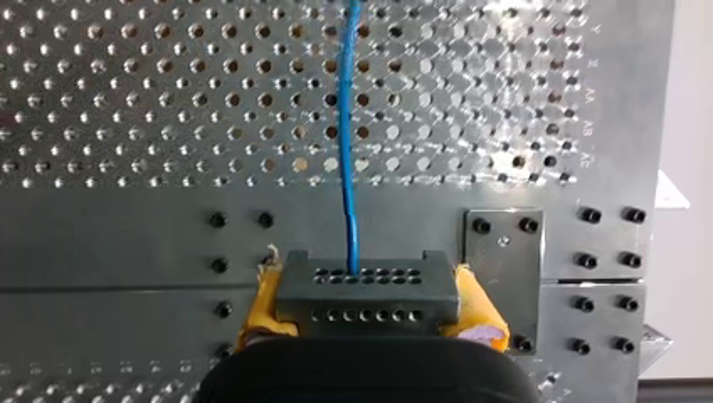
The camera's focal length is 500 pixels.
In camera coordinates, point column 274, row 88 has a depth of 313 mm.
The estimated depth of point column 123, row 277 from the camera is 331 mm.
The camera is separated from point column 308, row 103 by 314 mm.
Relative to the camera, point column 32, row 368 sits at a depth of 340 mm.
